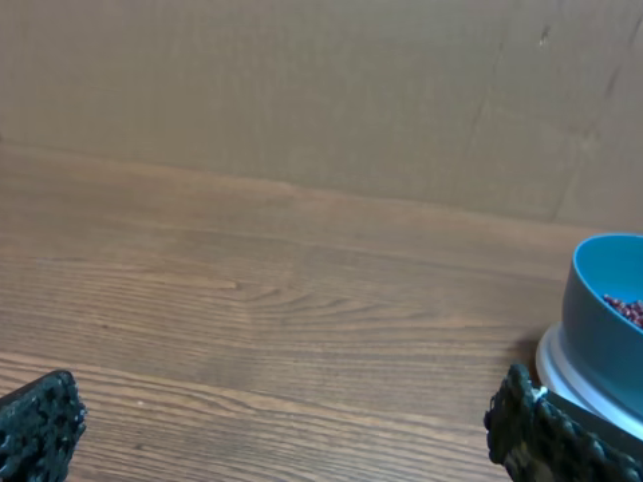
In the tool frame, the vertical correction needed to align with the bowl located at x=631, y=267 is 9.7 centimetres down.
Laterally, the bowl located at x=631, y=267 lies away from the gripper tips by 26.9 centimetres to the right.
